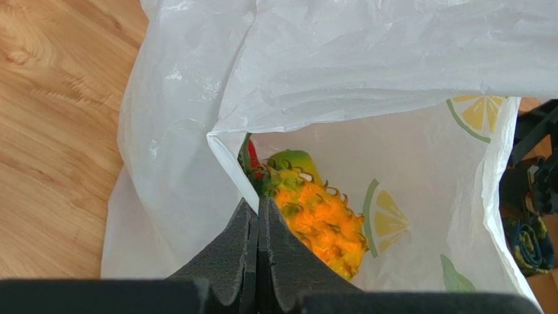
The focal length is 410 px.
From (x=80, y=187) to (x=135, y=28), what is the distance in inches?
7.14

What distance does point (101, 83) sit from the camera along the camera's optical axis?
0.381 m

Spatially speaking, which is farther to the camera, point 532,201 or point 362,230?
point 532,201

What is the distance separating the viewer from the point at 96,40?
15.50 inches

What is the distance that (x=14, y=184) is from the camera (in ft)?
1.033

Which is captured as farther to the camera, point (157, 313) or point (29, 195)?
point (29, 195)

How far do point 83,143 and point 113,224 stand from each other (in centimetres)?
8.1

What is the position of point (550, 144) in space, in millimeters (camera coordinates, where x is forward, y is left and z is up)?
(430, -281, 13)

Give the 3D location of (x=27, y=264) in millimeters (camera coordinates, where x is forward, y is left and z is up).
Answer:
(302, 193, -83)

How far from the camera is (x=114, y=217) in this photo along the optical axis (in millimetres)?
333

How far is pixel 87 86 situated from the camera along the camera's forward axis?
14.72 inches

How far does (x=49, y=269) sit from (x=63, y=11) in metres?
0.244

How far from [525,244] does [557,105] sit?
0.757ft

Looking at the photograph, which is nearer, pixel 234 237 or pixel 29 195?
pixel 234 237

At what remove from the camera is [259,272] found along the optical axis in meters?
0.086

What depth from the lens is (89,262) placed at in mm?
325

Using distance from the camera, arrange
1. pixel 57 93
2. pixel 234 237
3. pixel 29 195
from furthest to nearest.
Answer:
pixel 57 93 → pixel 29 195 → pixel 234 237

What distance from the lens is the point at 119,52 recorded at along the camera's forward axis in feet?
1.320

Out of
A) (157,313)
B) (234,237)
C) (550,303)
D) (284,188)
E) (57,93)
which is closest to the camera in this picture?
(157,313)

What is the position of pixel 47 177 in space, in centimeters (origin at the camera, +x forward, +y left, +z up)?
(33.0, 19.3, -1.7)

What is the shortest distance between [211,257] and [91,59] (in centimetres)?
35.7

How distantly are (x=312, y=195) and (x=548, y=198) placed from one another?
0.938ft

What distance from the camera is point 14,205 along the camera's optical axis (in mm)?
310
